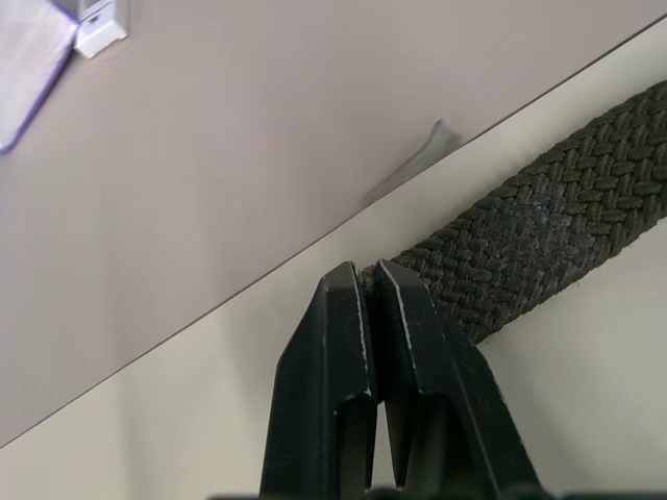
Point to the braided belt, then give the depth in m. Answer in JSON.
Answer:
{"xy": [541, 223], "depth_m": 0.098}

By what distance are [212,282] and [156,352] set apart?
0.106 feet

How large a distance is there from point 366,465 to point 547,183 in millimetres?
78

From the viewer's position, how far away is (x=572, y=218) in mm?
96

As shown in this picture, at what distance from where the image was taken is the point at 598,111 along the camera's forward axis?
112 mm

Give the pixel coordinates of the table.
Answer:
(262,156)

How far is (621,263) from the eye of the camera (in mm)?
96

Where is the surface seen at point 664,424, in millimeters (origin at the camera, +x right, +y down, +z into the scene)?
(71, 37, 87)

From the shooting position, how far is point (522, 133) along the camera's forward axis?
119 millimetres

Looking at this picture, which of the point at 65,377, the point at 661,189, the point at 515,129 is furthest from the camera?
the point at 65,377

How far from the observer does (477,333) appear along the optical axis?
97 mm

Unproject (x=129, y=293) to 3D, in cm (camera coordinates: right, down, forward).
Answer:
(-8.1, 1.7, 16.3)

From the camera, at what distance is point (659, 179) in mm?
91

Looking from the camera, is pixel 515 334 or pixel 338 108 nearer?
pixel 515 334

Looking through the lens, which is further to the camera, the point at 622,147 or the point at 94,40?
the point at 94,40

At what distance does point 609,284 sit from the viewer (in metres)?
0.096

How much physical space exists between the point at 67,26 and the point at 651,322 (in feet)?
1.000

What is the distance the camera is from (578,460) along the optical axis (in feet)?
0.294
